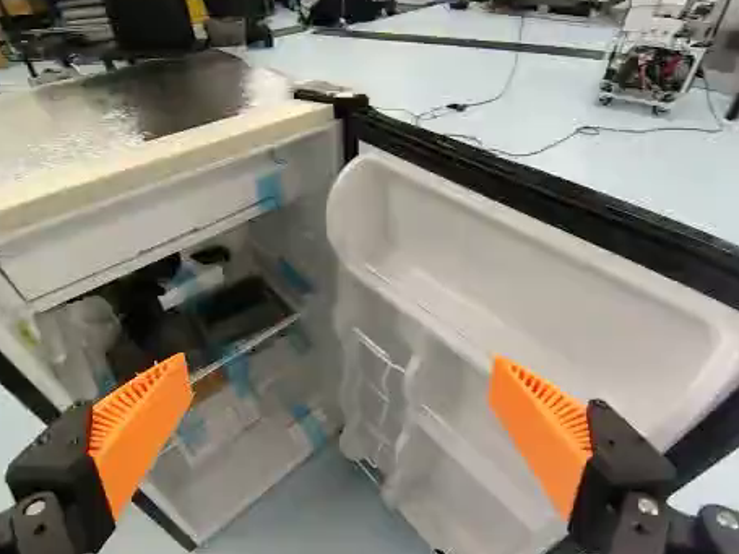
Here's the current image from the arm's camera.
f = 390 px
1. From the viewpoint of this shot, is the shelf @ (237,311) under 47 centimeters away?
No.
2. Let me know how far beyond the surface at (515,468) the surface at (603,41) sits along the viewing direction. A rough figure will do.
The surface at (603,41) sits 375 centimeters further back.
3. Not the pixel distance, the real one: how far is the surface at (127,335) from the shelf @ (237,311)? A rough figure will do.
Approximately 21 centimeters.
